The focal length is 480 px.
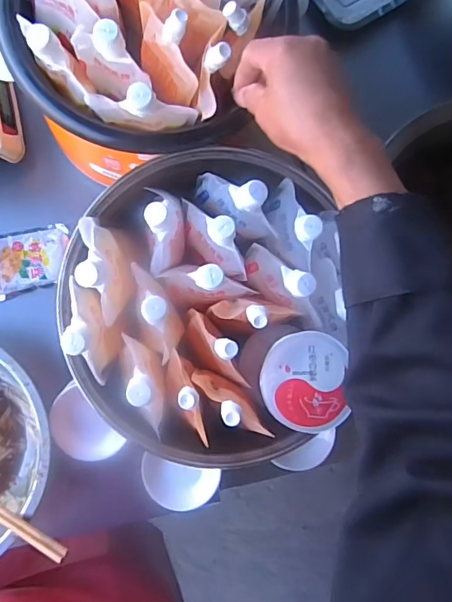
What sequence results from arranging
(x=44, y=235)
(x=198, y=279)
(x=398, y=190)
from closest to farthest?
(x=398, y=190) < (x=198, y=279) < (x=44, y=235)

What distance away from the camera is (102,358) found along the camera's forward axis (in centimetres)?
46.8

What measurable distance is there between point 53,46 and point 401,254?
33.6 cm

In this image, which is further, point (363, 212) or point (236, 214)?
point (236, 214)

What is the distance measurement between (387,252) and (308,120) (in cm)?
11.2

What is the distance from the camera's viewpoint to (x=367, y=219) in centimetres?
33.0

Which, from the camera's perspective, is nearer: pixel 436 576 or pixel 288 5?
pixel 436 576

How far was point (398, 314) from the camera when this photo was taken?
0.33m

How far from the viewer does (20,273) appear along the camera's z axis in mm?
619

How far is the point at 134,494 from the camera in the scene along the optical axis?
2.191 ft

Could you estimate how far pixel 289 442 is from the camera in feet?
1.57

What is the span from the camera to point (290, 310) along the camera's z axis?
1.643 ft

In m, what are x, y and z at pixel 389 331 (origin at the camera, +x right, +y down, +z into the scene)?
(0.109, 0.020, 0.331)

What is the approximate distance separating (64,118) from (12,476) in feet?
1.44

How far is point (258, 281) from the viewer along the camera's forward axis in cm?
50.5

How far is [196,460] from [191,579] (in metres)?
0.99

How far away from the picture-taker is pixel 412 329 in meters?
0.32

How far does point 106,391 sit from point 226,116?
29.1cm

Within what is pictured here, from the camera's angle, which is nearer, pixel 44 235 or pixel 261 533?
pixel 44 235

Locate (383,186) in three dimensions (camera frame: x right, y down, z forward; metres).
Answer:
(0.106, -0.079, 0.329)

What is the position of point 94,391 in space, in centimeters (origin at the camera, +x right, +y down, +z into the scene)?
(-12.6, 8.6, 46.1)

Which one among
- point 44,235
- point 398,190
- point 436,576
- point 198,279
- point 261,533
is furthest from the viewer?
point 261,533

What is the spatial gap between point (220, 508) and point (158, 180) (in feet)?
3.45
